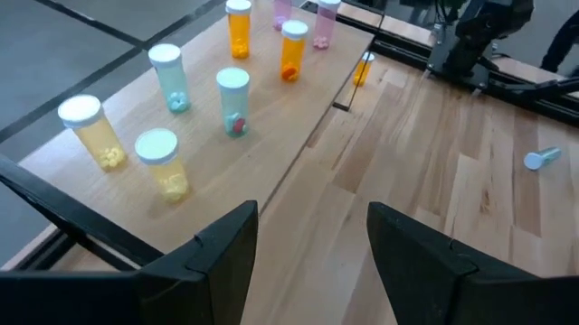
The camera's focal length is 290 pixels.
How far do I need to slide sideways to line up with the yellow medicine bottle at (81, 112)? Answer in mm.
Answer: left by 155 mm
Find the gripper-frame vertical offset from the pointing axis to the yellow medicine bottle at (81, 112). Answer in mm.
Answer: up by 21 mm
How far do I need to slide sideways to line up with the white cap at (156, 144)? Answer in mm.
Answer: left by 99 mm
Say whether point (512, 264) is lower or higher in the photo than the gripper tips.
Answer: lower
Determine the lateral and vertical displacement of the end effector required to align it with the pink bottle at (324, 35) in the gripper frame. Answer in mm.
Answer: right by 31 mm, up by 84 mm
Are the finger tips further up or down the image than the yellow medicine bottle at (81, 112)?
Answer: down
